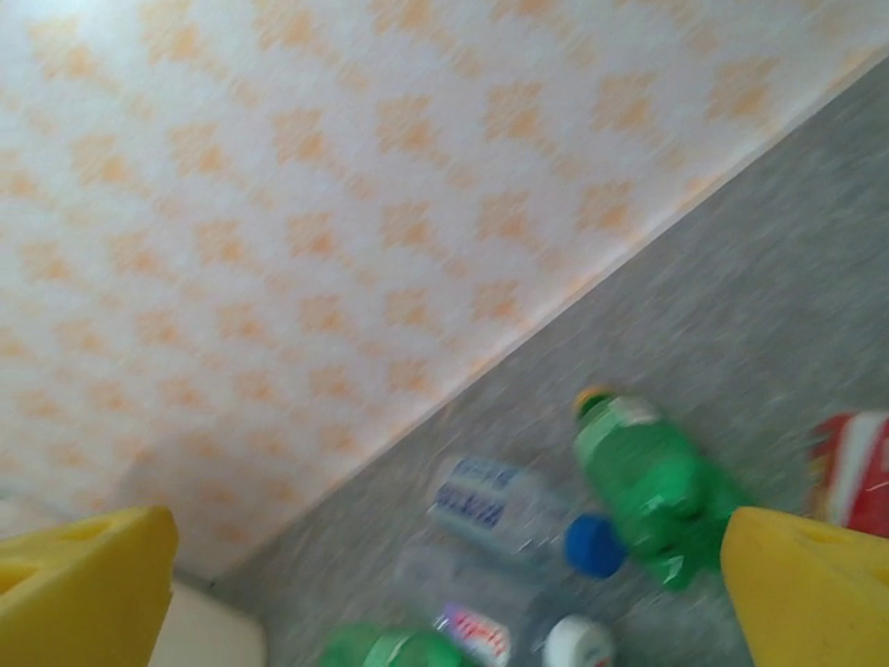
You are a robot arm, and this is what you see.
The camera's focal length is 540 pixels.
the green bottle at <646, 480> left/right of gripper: Right
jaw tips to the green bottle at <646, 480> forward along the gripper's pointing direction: 13.3 cm
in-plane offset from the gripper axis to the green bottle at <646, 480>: 9.4 cm right, 10.6 cm down
